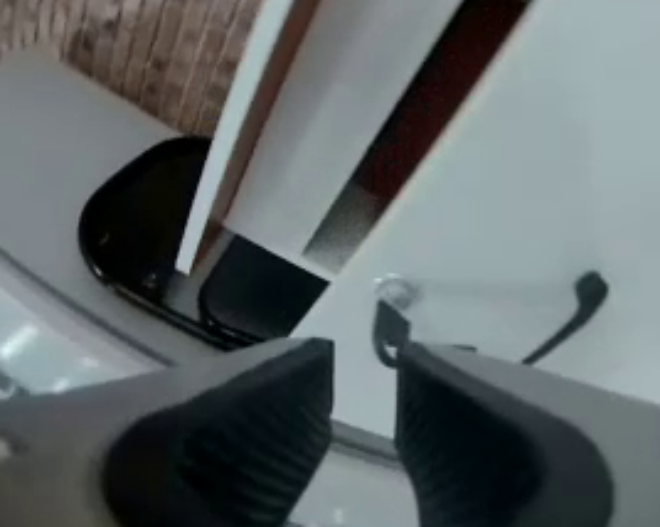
In terms of distance from the camera, does pixel (198, 166) exceed pixel (286, 8)?
Answer:
yes
Does pixel (114, 153) fall at a range of less than 35 cm from the camera?
Answer:
no
Please report the distance between the lens and pixel (309, 99). A rough figure will do. Use a full sentence.
Answer:
From the lens, pixel (309, 99) is about 24 cm away.
